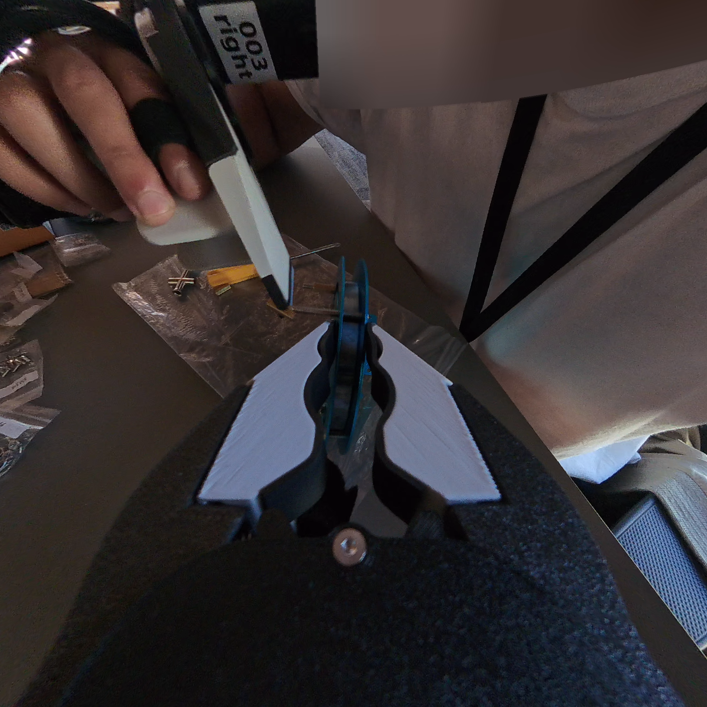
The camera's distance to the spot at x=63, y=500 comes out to 20 cm.
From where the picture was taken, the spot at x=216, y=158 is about 12 cm away.
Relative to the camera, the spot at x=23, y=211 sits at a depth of 16 cm.
